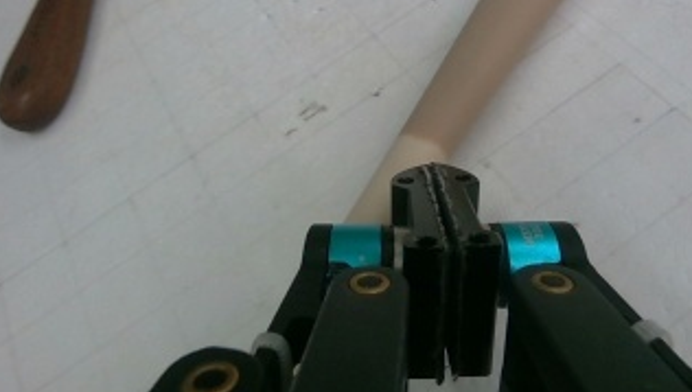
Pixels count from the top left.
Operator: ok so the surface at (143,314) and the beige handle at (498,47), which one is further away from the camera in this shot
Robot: surface at (143,314)
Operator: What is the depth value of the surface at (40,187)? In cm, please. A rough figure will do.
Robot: 17
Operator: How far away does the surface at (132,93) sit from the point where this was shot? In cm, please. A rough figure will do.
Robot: 18
